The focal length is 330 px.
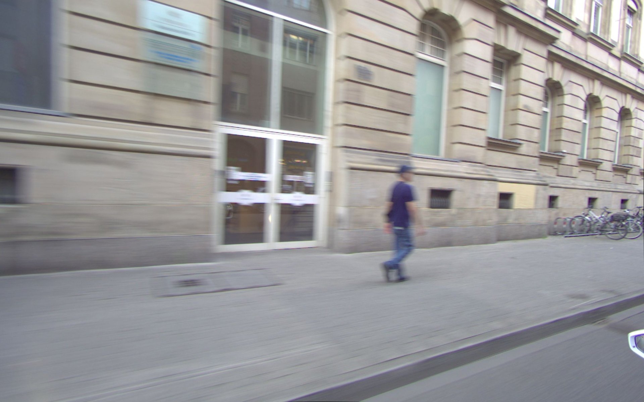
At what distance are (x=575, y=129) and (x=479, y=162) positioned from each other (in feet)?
26.4

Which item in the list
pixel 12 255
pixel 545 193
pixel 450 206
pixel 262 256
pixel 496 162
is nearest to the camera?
pixel 12 255

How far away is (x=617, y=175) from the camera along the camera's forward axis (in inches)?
655

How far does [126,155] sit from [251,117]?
2445 mm

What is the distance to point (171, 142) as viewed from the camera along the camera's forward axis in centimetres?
529

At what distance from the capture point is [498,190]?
10.5 meters

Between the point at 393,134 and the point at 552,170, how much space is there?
9497mm

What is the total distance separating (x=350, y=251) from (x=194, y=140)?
12.0 feet

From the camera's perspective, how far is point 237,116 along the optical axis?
6416mm

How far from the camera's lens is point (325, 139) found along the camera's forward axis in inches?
293

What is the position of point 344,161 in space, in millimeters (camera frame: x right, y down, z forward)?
(416, -842, 6956)

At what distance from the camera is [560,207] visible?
1324 centimetres

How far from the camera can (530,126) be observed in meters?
11.2

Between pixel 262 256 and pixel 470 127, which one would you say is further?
pixel 470 127

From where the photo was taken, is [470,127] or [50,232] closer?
[50,232]

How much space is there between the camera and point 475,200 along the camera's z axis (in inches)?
360

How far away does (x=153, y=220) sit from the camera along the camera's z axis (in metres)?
5.12

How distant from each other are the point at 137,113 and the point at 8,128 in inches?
60.4

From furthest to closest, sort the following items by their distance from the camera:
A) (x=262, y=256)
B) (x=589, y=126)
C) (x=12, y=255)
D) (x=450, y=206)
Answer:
(x=589, y=126) > (x=450, y=206) > (x=262, y=256) > (x=12, y=255)

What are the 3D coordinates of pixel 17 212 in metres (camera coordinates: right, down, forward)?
(-4.02, 0.12, 4.32)

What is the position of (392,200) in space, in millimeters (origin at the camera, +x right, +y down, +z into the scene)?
(1018, -44, 4907)

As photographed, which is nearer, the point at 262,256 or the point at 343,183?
the point at 262,256

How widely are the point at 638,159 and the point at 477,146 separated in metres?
15.3
